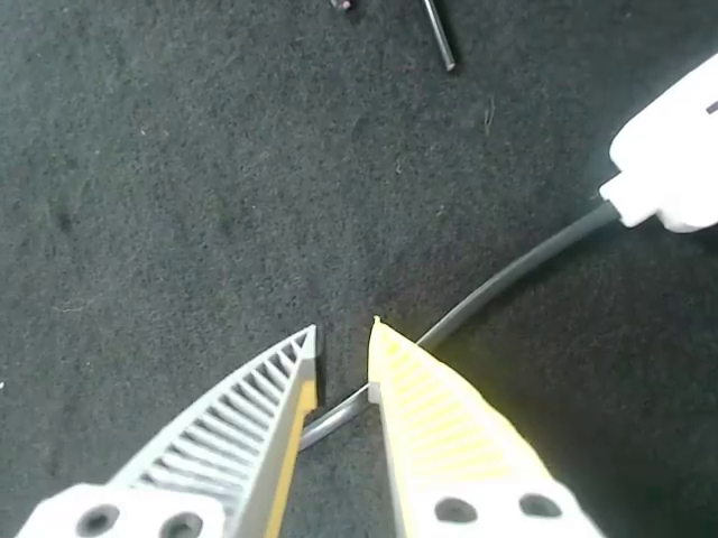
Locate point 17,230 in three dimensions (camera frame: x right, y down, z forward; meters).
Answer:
(-0.117, -0.011, 0.183)

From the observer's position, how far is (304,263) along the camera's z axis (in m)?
0.149

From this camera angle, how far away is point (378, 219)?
0.144 m

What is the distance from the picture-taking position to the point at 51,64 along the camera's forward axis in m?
0.183

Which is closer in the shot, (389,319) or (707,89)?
(707,89)

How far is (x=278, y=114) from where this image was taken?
0.508 ft

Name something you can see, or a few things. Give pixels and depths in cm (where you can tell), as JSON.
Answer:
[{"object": "white outlet socket", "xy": [673, 156], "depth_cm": 10.4}, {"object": "black cable", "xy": [505, 280]}]

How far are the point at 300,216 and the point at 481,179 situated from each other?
2.07 inches

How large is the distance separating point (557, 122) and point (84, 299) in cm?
15.5

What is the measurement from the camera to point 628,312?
0.123 metres

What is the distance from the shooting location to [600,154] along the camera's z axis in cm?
12.8

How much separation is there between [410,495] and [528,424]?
68 millimetres

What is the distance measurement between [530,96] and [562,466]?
9.4 cm

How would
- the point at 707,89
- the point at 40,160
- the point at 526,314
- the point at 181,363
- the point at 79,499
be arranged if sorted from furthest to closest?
1. the point at 40,160
2. the point at 181,363
3. the point at 526,314
4. the point at 707,89
5. the point at 79,499

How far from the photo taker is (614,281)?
0.125 metres

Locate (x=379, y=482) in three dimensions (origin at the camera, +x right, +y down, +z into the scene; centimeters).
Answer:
(0.9, 6.0, 13.9)

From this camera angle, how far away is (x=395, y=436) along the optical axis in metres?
0.086

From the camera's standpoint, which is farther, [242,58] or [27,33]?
[27,33]
